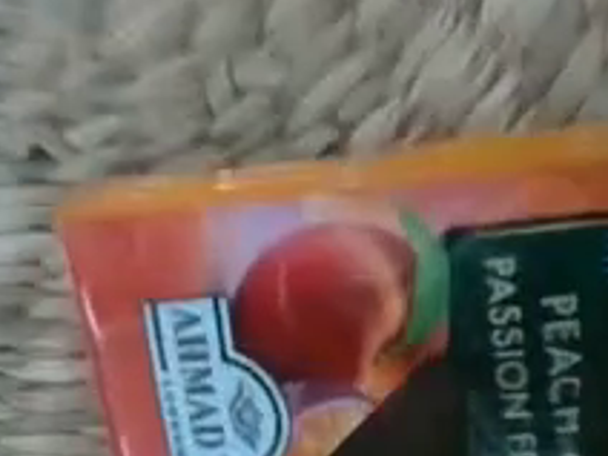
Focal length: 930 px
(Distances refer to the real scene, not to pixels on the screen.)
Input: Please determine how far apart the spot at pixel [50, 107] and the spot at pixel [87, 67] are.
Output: 0.8 cm
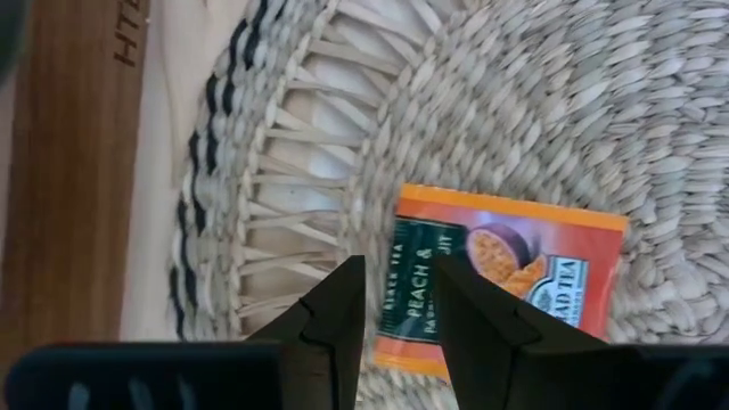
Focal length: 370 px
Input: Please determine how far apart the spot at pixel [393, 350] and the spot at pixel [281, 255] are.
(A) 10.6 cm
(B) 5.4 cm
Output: (B)
